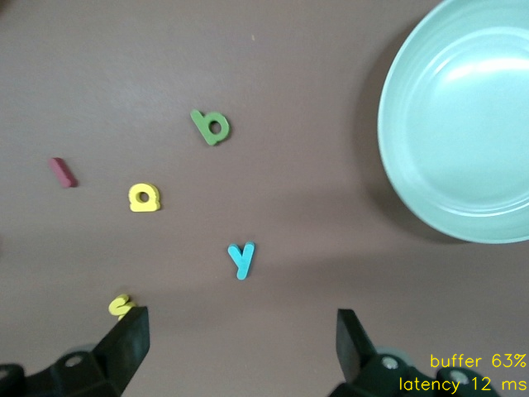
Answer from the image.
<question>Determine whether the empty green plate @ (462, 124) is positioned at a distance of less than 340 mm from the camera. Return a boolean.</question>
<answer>true</answer>
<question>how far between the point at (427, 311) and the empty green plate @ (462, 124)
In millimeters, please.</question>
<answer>171 mm</answer>
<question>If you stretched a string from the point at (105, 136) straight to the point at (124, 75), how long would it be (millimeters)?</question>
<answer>56 mm</answer>
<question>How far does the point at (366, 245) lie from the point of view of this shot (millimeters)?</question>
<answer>288 mm</answer>
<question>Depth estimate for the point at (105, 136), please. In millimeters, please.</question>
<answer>279 mm</answer>
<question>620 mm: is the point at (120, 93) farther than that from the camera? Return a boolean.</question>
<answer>false</answer>
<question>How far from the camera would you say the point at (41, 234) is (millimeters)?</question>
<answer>298 mm</answer>
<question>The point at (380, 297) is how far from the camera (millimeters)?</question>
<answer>297 mm</answer>
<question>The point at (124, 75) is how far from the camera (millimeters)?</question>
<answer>269 mm</answer>
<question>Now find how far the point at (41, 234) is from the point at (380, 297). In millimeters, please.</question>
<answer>323 mm</answer>
